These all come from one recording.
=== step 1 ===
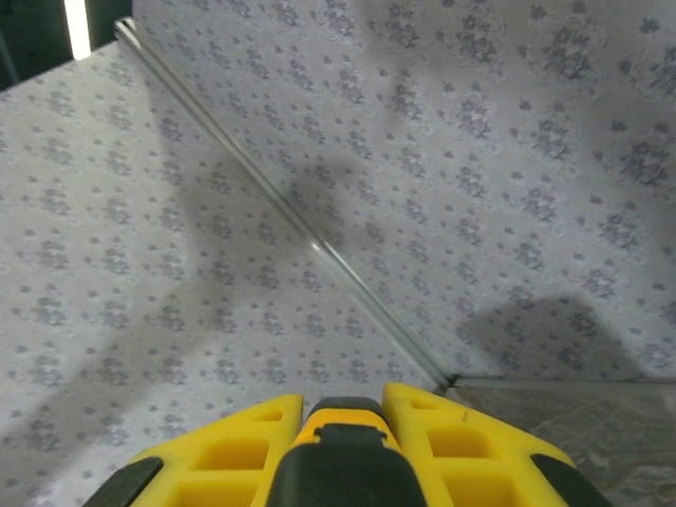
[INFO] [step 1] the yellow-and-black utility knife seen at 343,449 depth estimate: 2.1 inches
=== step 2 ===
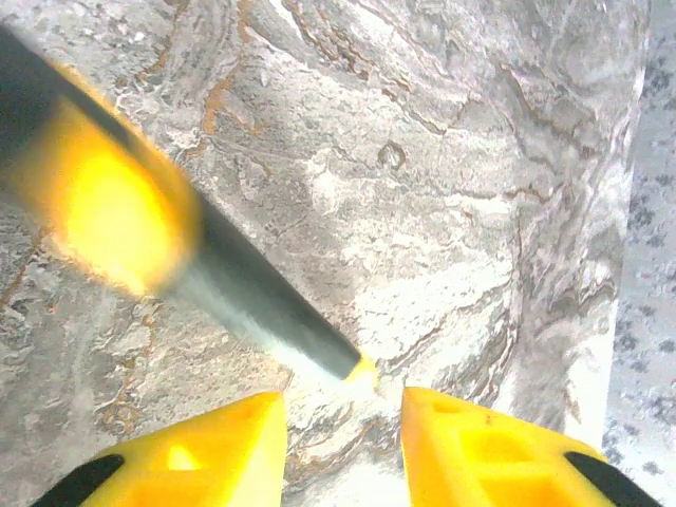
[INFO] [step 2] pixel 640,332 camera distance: 14.7 inches
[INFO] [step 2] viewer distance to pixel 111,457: 2.4 inches
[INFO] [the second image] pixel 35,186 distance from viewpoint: 4.2 inches
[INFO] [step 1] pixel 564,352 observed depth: 24.8 inches
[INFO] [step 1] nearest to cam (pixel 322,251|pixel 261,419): pixel 261,419
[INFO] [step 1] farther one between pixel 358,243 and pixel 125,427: pixel 358,243
